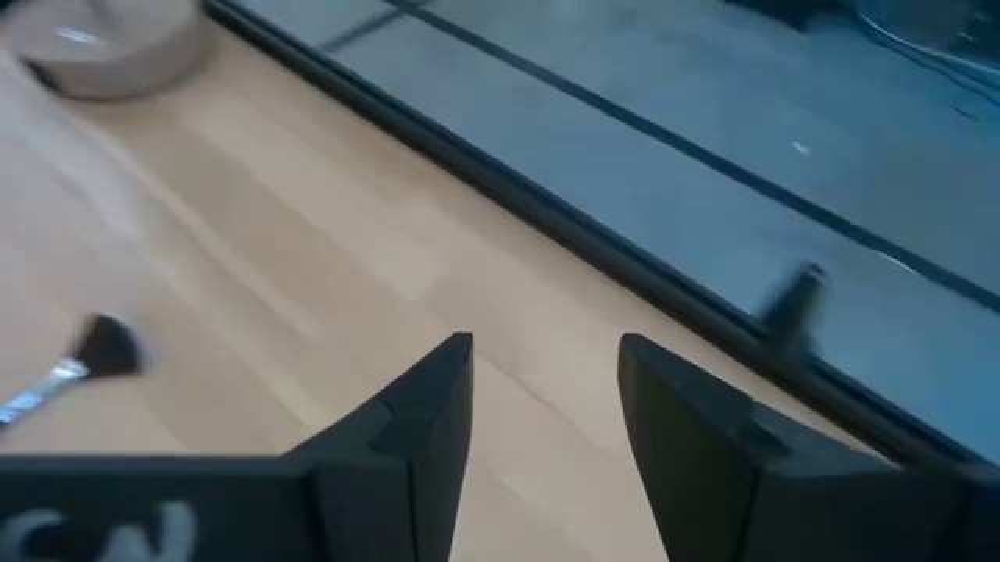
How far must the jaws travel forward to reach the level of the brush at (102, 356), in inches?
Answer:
6.1 in in the pointing direction.
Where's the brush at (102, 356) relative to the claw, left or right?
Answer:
Hmm, left.
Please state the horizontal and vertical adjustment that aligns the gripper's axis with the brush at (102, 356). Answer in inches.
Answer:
The gripper should go 9.2 in to the left and 3.3 in down.
